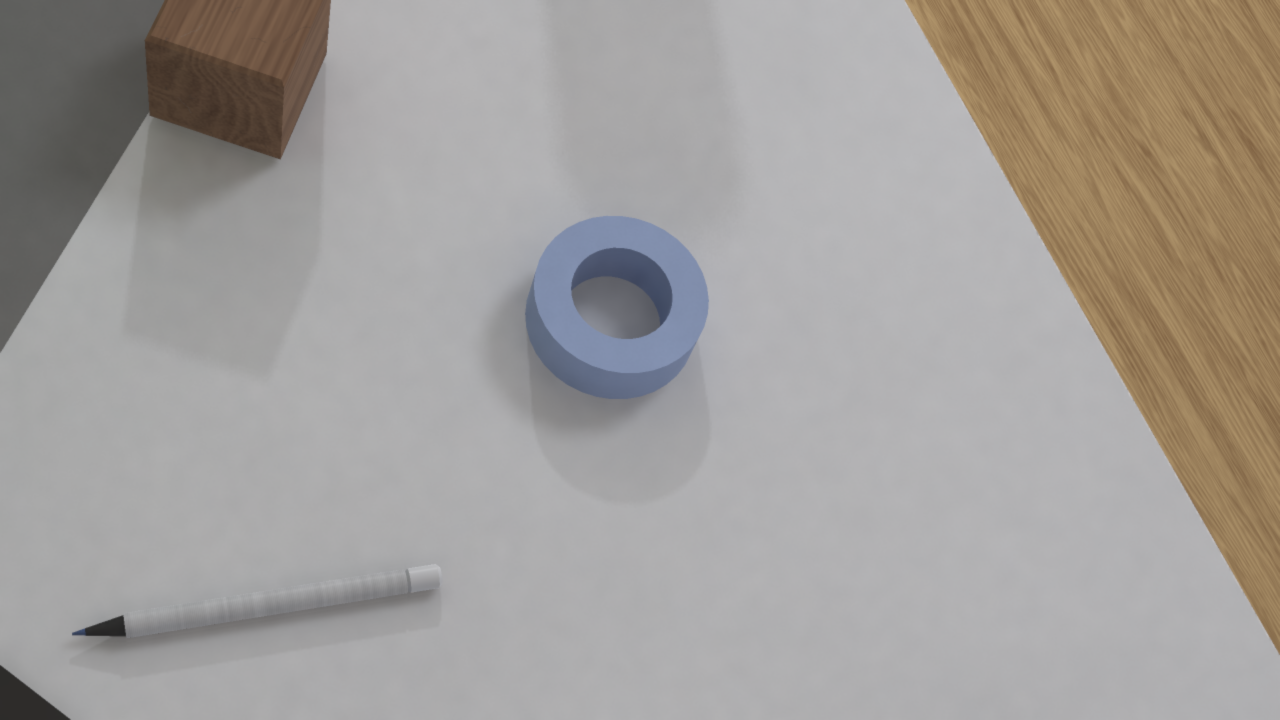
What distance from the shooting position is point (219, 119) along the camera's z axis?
1.905 feet

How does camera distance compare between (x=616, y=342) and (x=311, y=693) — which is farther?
(x=616, y=342)

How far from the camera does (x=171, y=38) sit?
0.55 m

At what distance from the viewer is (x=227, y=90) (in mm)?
565

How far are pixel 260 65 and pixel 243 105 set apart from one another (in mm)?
19

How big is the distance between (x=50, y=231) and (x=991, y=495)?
11.97 inches

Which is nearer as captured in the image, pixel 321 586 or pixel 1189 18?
pixel 321 586

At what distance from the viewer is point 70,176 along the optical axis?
0.58 meters

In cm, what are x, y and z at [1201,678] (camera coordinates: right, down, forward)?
(17.4, 9.9, 57.8)

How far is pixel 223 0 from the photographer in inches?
22.18

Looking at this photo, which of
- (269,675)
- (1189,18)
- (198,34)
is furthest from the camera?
(1189,18)

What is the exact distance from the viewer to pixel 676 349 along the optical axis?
0.57 meters

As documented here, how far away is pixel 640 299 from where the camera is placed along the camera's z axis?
59.7 centimetres

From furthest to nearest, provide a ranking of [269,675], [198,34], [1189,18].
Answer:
[1189,18] → [198,34] → [269,675]

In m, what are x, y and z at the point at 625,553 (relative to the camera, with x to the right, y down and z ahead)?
(-0.004, 0.058, 0.558)

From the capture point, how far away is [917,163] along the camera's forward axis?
64.3 cm

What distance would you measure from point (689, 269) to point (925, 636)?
134mm

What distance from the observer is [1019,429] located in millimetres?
604

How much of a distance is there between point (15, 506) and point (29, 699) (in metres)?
0.06

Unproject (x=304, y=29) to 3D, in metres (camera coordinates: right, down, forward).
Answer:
(-0.102, -0.100, 0.565)

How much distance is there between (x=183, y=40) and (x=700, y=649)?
0.780 feet

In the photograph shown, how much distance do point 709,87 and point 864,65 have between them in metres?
0.06
